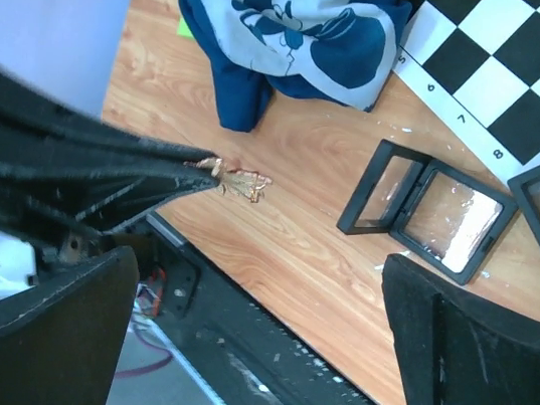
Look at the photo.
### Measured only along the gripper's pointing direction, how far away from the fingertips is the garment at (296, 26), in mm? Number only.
269

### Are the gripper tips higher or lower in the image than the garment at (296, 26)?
lower

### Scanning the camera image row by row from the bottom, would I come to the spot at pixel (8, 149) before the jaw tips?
no

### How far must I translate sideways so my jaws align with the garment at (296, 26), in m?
right 0.023

